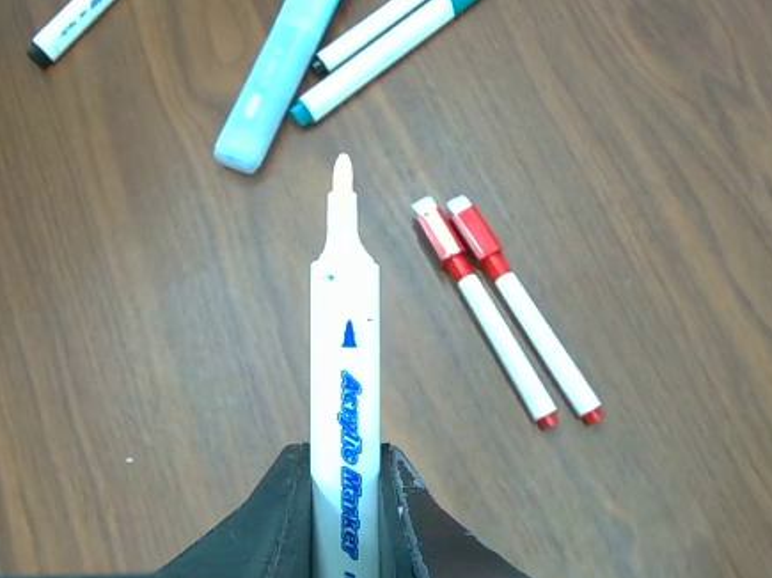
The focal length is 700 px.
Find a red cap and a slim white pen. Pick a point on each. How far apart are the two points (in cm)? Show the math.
Red cap: pixel (471, 224), depth: about 29.6 cm
Slim white pen: pixel (529, 389), depth: about 28.3 cm
Difference across the image: about 7.3 cm
Depth difference = 29.6 - 28.3 = 1.3 cm
Distance = sqrt(difference across the image^2 + depth difference^2) = sqrt(7.3^2 + 1.3^2) = 7.4 cm
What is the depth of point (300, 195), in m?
0.324
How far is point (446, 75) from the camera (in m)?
0.330
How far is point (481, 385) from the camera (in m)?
0.293
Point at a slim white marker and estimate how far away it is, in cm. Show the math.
Position in the image: (345, 273)
Edge pixels: (311, 463), (378, 463)
Size in pixels = 378 - 311 = 67 px
Actual size: about 1.2 cm
Distance = focal length * actual size / size in pixels = 700 * 1.2 / 67 = 12.5 cm
